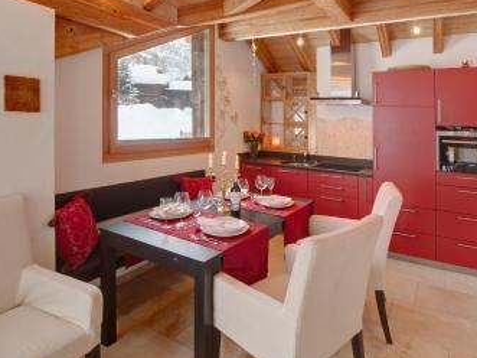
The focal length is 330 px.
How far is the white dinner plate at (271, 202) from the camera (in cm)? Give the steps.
Endpoints: (253, 199), (294, 203)
Physical size ≈ 31.7 cm
Apparent size = √((294 - 253)² + (203 - 199)²) = 41 px
Distance = focal length × physical size / apparent size = 330 × 31.7 / 41 = 255.1 cm
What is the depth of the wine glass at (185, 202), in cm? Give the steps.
Endpoints: (177, 191), (182, 226)
Physical size ≈ 24.4 cm
Apparent size = √((182 - 177)² + (226 - 191)²) = 35 px
Distance = focal length × physical size / apparent size = 330 × 24.4 / 35 = 230.1 cm
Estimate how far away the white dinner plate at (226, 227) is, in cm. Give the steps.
Endpoints: (198, 227), (249, 227)
Physical size ≈ 30.3 cm
Apparent size = 249 - 198 = 51 px
Distance = focal length × physical size / apparent size = 330 × 30.3 / 51 = 196.1 cm
